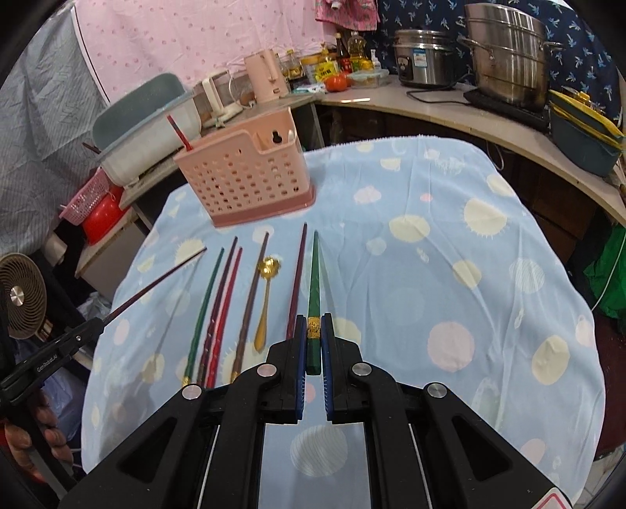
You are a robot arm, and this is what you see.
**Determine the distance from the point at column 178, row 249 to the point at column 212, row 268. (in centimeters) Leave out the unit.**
11.0

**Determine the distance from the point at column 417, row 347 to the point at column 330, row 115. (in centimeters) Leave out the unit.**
102.1

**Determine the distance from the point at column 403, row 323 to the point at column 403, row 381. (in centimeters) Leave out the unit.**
5.5

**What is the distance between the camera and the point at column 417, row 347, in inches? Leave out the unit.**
7.6

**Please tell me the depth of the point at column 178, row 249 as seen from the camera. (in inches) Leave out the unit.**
15.1

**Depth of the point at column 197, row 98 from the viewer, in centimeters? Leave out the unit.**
77.6

